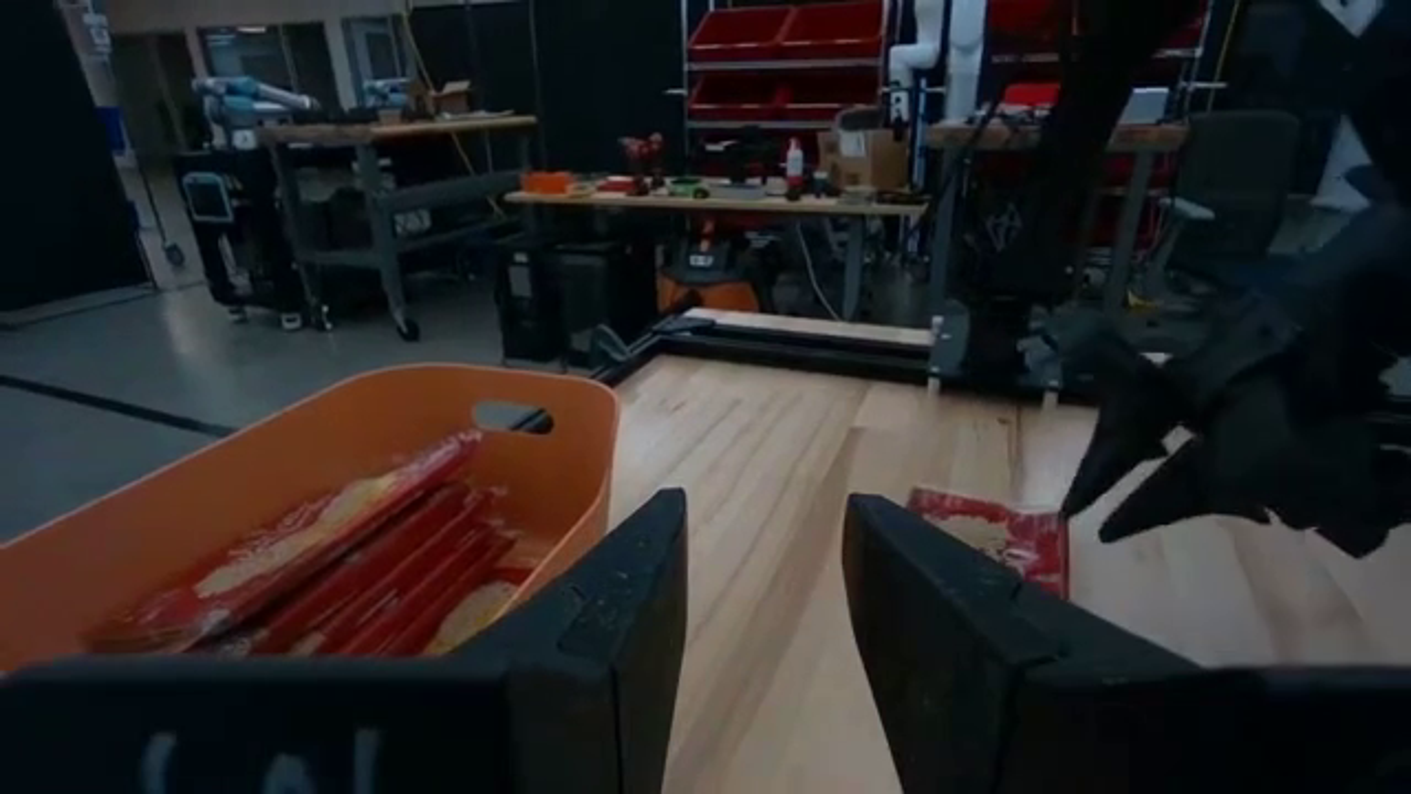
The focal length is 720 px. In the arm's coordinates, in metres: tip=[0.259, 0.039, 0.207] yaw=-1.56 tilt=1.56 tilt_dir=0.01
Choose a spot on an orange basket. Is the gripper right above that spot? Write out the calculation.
Orange basket: at (104, 552)
Spot straight below the gripper: below the image
Offset right in the image ≈ -0.282 m
Offset up in the image ≈ 0.176 m
Image right, in the arm's axes = (cos(yaw), sin(yaw)) = (cos(-1.56), sin(-1.56)) = (0.011, -1.000)
Image up, in the arm's axes = (-sin(yaw), cos(yaw)) = (1.000, 0.011)
Move = offset right × image right + offset up × image up = -0.282 × (0.011, -1.000) + 0.176 × (1.000, 0.011) = (0.173, 0.284) m
Goal = tip + move = (0.259, 0.039) + (0.173, 0.284) = (0.432, 0.323) m
Distance to move = √(0.173² + 0.284²) = 0.333 m
Lined up (within 0.02 m)? 0.333 ≥ 0.02, so no
